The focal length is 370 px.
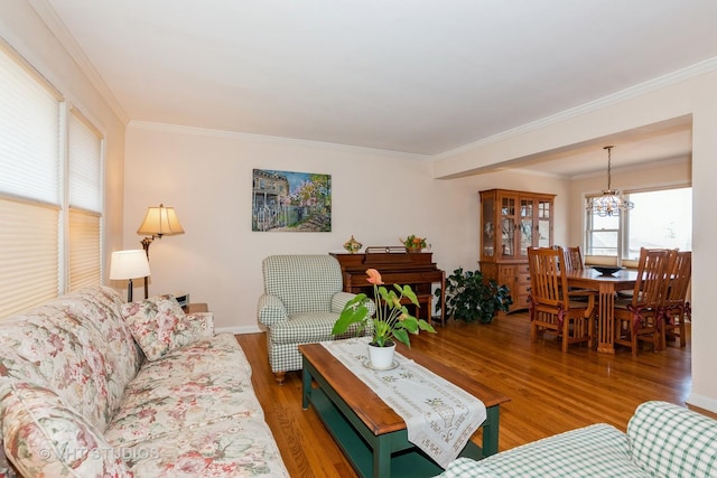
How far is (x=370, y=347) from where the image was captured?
1960 mm

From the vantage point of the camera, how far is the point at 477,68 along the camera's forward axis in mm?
2609

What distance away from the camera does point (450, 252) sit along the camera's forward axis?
5.55 m

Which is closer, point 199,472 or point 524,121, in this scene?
point 199,472

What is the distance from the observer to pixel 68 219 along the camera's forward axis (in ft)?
7.75

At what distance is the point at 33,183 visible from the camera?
191 centimetres

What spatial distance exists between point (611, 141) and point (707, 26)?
132 centimetres

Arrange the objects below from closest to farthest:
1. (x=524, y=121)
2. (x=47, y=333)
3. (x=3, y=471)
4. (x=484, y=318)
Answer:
1. (x=3, y=471)
2. (x=47, y=333)
3. (x=524, y=121)
4. (x=484, y=318)

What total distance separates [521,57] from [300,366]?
276 centimetres

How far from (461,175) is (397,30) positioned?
10.3 ft

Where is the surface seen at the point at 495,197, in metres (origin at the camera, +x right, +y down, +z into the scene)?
(2.07, -0.63, 5.52)

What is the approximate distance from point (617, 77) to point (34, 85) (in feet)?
12.2

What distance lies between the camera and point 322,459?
189cm

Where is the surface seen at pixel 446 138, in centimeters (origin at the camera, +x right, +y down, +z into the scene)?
(105, -120, 437)

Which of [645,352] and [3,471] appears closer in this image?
[3,471]

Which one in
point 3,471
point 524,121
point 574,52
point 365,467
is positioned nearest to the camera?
point 3,471

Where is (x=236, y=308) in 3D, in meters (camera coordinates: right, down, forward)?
(-1.43, 0.81, 4.29)

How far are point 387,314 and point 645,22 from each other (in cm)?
323

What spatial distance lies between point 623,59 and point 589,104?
751 millimetres

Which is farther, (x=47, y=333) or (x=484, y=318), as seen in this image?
(x=484, y=318)

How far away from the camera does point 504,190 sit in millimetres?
5551

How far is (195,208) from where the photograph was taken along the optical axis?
161 inches

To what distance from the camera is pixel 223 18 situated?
2.04 meters
